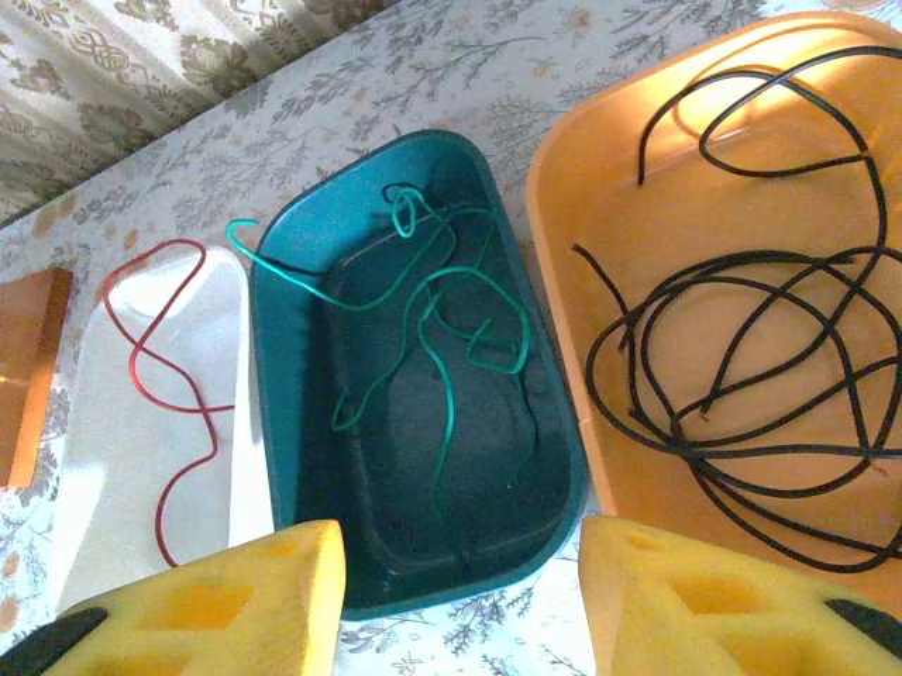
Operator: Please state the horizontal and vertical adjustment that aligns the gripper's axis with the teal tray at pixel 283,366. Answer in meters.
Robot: left: 0.102 / down: 0.083
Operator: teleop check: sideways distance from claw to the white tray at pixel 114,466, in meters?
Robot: left: 0.246
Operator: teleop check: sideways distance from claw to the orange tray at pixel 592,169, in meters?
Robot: right: 0.074
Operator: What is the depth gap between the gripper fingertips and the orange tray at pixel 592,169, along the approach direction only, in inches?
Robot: 9.2
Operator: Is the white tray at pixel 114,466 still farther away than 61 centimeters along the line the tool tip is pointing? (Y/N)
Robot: N
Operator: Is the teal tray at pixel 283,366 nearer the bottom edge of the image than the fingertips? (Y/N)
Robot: N
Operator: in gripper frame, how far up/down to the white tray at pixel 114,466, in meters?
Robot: down: 0.180
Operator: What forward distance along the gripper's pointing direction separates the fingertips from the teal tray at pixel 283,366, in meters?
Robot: 0.221
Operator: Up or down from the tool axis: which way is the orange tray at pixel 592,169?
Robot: up
